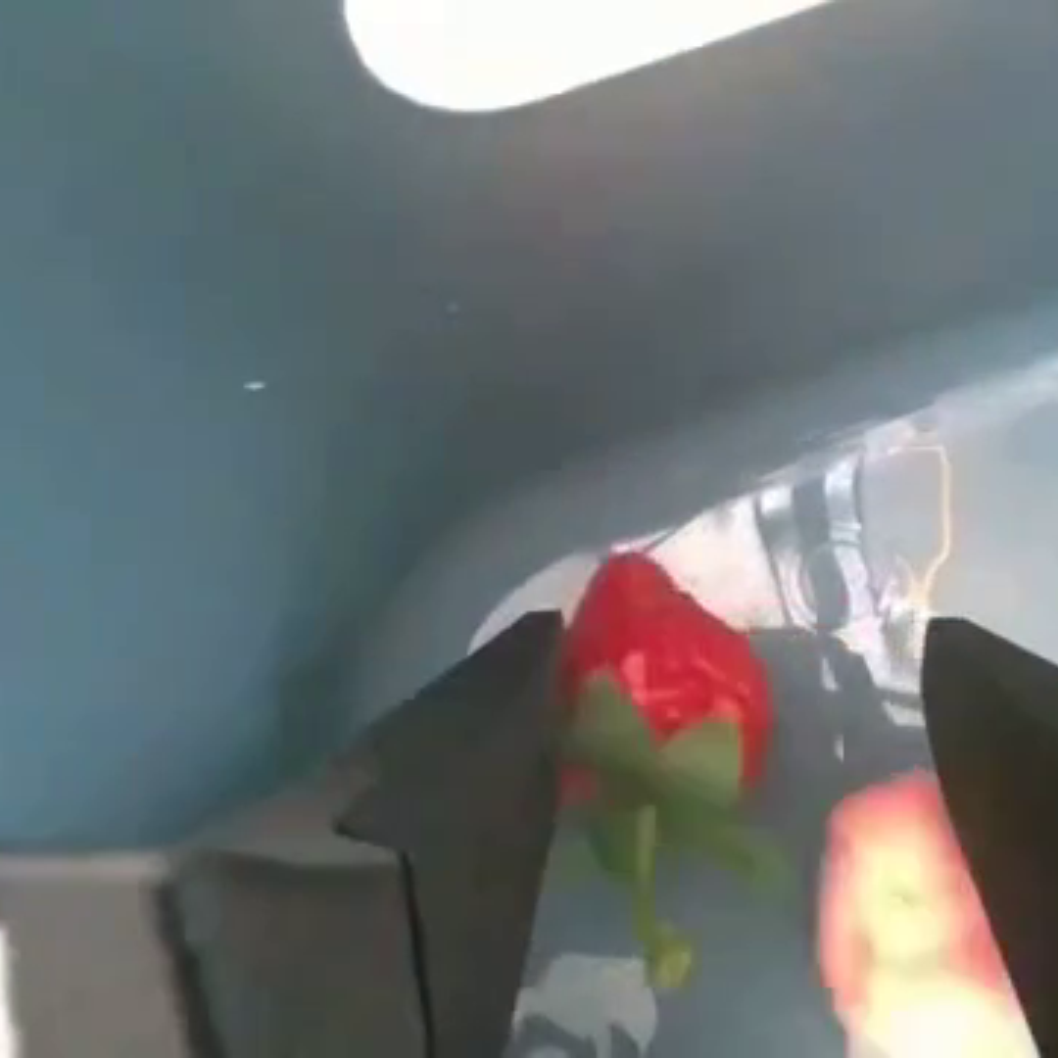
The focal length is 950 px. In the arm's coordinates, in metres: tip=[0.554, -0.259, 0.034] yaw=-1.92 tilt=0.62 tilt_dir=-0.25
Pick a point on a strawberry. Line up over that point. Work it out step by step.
Strawberry: at (662, 697)
Where the gripper would land: (745, 686)
Gap right in the image ~ -0.010 m
Gap up in the image ~ -0.002 m
Image right, in the arm's axes = (cos(yaw), sin(yaw)) = (cos(-1.92), sin(-1.92)) = (-0.342, -0.940)
Image up, in the arm's axes = (-sin(yaw), cos(yaw)) = (0.940, -0.342)
Move = gap right * image right + gap up * image up = -0.010 * (-0.342, -0.940) + (-0.002) * (0.940, -0.342) = (0.002, 0.010) m
New position = tip + move = (0.554, -0.259) + (0.002, 0.010) = (0.556, -0.249) m
Distance to move = sqrt(0.002**2 + 0.010**2) = 0.010 m
Lined up to begin with (within 0.02 m)? 0.010 < 0.02, so yes
